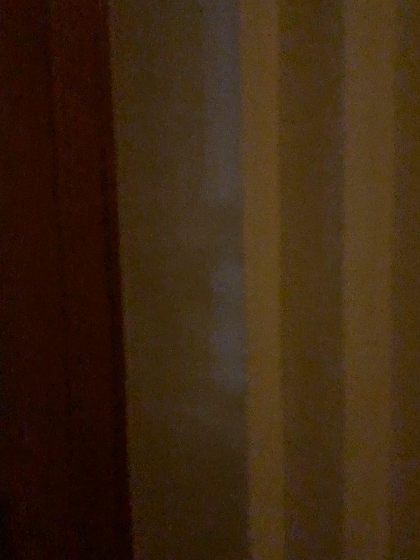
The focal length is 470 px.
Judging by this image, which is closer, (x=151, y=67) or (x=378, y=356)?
(x=151, y=67)

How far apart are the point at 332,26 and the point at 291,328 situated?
63cm

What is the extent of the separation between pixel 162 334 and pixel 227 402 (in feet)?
0.70

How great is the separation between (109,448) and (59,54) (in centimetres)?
90

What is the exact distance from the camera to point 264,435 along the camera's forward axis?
1061 millimetres

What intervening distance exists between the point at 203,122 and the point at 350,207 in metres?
0.35

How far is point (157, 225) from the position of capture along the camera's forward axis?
1.03 m

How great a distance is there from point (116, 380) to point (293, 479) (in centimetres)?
47

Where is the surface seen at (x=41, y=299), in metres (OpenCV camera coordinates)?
(-0.36, 0.05, 0.99)

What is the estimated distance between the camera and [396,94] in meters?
1.15

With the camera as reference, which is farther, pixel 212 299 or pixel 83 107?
pixel 83 107

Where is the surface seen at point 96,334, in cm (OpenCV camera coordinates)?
(-26, 14, 109)

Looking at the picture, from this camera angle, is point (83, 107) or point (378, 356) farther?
point (378, 356)

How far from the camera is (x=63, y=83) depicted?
992 millimetres

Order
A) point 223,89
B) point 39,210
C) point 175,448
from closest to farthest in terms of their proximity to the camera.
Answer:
point 223,89 < point 39,210 < point 175,448

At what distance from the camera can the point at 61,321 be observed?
1.02 metres

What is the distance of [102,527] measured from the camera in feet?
3.69

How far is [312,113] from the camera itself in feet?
3.15

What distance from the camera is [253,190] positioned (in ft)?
3.19

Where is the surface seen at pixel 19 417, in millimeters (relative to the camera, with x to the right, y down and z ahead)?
(-392, 298, 962)

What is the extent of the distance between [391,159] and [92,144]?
0.71 metres

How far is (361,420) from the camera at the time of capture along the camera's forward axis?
1.16 metres

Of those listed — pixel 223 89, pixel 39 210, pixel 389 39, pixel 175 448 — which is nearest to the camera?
pixel 223 89
